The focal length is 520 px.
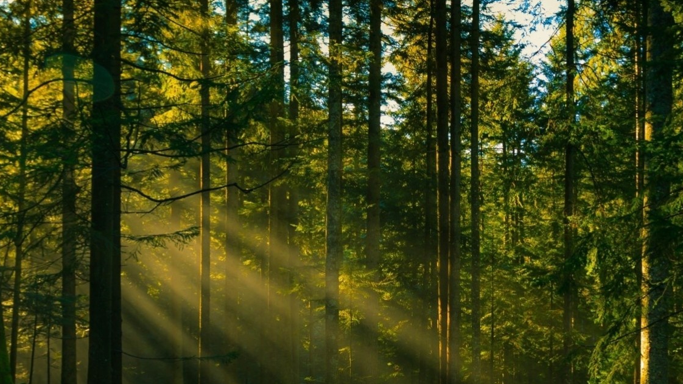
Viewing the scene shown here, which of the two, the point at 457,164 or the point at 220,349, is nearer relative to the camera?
the point at 457,164

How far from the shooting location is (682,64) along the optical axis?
17.8 ft

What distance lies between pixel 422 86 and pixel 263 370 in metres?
10.9

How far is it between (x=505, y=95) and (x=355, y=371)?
9.56 m

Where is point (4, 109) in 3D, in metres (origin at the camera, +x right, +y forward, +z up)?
(-9.07, 15.85, 2.28)

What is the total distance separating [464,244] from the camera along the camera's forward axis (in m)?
16.8

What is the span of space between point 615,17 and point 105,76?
10.3 metres

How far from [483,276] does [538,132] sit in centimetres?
1165

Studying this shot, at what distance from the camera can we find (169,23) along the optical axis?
402 inches

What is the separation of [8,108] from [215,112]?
8.21m

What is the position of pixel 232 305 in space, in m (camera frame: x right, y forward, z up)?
(-4.53, 23.37, -4.88)

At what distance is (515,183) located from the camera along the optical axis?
12835mm

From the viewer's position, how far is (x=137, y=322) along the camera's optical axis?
3200 centimetres

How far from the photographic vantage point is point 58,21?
9.07m

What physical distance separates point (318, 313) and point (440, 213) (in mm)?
5974

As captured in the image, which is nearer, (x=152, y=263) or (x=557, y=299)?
(x=557, y=299)

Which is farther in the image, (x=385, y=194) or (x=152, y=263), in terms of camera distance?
(x=152, y=263)

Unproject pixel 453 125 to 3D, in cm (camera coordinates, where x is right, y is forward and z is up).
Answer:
(247, 1109, 146)

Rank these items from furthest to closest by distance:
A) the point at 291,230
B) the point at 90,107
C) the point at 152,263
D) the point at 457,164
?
the point at 152,263
the point at 291,230
the point at 457,164
the point at 90,107

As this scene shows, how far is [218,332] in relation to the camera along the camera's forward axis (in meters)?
24.4

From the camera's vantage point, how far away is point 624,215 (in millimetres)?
7195

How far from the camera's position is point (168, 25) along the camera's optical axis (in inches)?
390

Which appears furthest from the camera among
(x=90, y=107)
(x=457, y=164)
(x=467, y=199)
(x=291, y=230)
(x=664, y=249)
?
(x=467, y=199)
